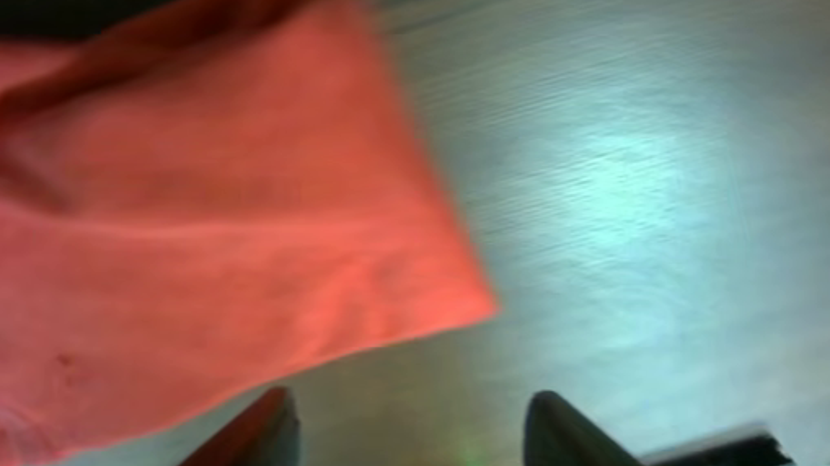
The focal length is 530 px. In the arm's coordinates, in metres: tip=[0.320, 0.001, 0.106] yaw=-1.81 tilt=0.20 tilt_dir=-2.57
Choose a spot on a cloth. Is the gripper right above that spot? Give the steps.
Cloth: at (176, 230)
Where the gripper would land: (372, 197)
Gap right in the image ≈ -0.058 m
Gap up in the image ≈ -0.006 m
Image right, in the arm's axes = (cos(yaw), sin(yaw)) = (cos(-1.81), sin(-1.81)) = (-0.237, -0.972)
Image up, in the arm's axes = (-sin(yaw), cos(yaw)) = (0.972, -0.237)
Move = gap right × image right + gap up × image up = -0.058 × (-0.237, -0.972) + (-0.006) × (0.972, -0.237) = (0.008, 0.058) m
Goal = tip + move = (0.320, 0.001) + (0.008, 0.058) = (0.328, 0.059) m
Distance to move = √(0.008² + 0.058²) = 0.059 m
Lined up (within 0.02 m)? 0.059 ≥ 0.02, so no
